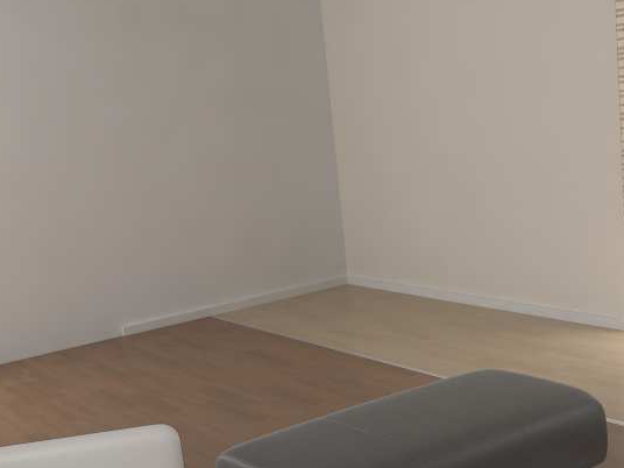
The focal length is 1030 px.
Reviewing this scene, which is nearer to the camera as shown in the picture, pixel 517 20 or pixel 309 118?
pixel 517 20

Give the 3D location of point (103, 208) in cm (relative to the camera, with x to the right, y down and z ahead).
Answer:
(-138, -16, 686)

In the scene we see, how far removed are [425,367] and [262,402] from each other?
0.92 m

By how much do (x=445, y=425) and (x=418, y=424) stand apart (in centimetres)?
9

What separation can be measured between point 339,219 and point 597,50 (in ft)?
9.08

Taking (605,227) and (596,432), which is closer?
(596,432)

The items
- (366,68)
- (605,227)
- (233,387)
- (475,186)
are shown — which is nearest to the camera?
(233,387)

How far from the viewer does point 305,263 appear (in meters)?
7.78

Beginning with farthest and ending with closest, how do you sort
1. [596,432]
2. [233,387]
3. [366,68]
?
[366,68] → [233,387] → [596,432]

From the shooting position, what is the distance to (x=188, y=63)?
23.4 ft

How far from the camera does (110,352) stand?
6547 millimetres

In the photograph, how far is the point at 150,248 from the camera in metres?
7.07

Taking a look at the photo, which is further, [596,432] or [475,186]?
[475,186]

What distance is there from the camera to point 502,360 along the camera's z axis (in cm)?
545

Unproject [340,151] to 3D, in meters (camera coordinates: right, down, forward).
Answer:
(0.21, -0.61, 7.82)

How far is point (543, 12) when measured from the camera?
596 centimetres

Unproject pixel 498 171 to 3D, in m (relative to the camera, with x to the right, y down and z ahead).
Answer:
(1.16, -0.38, 6.45)

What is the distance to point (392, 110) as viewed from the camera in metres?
7.22

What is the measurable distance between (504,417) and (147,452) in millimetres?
1351

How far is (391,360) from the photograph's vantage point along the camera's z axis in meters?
5.67

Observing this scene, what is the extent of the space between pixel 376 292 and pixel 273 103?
1.57 meters

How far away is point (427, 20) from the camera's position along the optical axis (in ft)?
22.2

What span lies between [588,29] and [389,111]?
184cm
